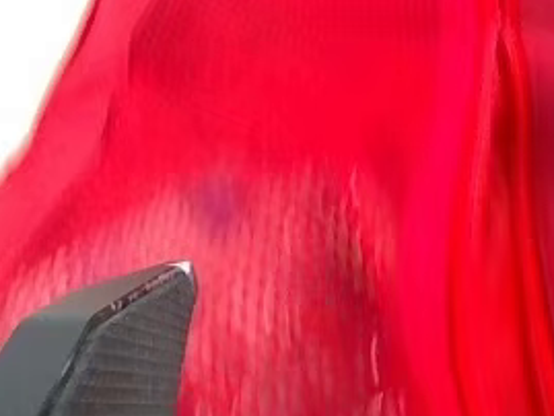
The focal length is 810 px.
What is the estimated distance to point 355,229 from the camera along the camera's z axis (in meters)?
0.179

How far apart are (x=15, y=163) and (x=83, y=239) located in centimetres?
4.6

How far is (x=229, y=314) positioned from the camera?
0.561 feet

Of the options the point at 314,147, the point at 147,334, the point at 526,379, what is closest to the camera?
the point at 147,334

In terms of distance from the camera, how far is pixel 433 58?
21.8cm

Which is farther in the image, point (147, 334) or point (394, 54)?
point (394, 54)

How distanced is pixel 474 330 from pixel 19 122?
15.7 cm

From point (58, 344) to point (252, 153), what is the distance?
132mm

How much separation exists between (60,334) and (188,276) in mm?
31

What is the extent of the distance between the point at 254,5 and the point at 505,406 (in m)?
0.159

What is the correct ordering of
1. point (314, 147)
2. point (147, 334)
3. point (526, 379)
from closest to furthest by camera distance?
point (147, 334)
point (526, 379)
point (314, 147)

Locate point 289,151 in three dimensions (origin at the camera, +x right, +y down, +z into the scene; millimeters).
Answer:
(4, -14, 201)

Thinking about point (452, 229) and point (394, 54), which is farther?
point (394, 54)

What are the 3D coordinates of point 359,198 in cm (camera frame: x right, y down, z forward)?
(1.9, -0.2, 18.5)

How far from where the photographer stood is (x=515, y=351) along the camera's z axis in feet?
0.500

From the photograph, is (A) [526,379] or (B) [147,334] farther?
(A) [526,379]

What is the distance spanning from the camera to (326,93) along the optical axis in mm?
217

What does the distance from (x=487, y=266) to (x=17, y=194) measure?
0.123 metres

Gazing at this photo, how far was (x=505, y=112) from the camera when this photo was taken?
19.1 centimetres

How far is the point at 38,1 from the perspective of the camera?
0.299 meters

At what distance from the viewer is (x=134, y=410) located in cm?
8.4

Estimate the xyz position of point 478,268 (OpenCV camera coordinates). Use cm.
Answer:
(4.1, 1.2, 16.2)

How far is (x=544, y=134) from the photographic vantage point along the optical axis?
7.37 inches
